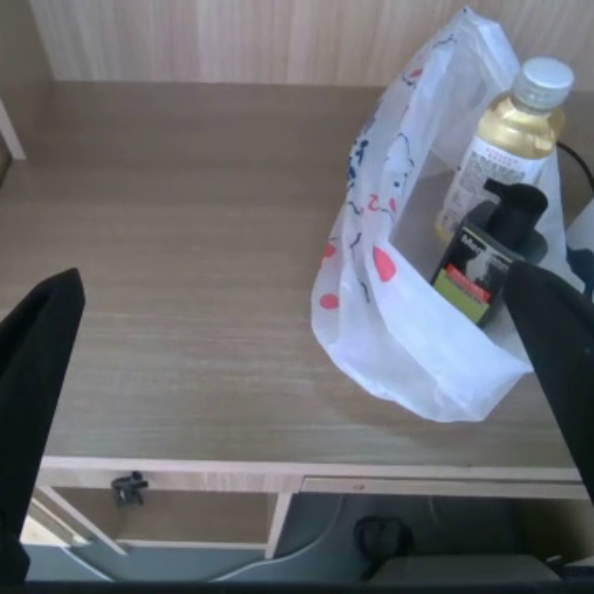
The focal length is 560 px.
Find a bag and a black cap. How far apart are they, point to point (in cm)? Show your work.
Bag: at (441, 365), depth: about 38.0 cm
Black cap: at (525, 203), depth: about 37.7 cm
Difference in the image plane: about 12.5 cm
Depth difference = 38.0 - 37.7 = 0.3 cm
Straight-line distance = sqrt(difference in the image plane^2 + depth difference^2) = sqrt(12.5^2 + 0.3^2) = 12.5 cm
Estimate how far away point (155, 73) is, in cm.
64.6
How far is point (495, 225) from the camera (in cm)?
39.4
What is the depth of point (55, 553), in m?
1.010
